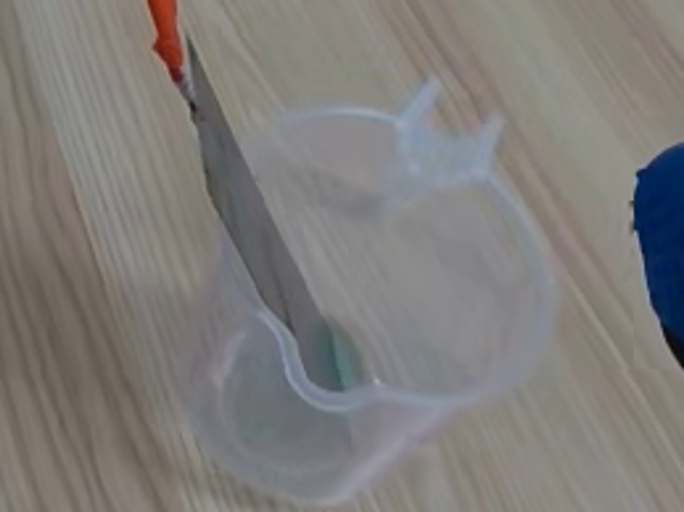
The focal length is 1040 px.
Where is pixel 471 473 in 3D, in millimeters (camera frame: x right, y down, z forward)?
(42, 70, 344)

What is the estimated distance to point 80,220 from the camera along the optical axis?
13.40 inches

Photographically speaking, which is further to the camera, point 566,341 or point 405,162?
point 566,341

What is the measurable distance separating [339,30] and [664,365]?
0.616 ft

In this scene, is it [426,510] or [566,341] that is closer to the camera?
[426,510]

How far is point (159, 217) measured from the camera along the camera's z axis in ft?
1.156

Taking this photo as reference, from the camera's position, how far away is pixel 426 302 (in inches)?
14.79

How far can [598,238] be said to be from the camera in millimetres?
425

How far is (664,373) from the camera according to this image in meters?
0.398

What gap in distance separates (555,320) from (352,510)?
11.7cm

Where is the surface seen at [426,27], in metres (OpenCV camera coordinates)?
(0.038, -0.103, 0.458)

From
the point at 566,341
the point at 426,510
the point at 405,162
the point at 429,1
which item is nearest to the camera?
the point at 405,162

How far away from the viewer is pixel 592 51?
492 millimetres

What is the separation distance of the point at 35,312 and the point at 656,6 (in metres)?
0.368

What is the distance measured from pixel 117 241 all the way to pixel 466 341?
0.127 m

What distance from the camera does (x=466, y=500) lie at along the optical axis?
1.111ft

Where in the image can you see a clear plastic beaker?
[378,318]

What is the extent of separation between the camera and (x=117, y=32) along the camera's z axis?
39.0 cm
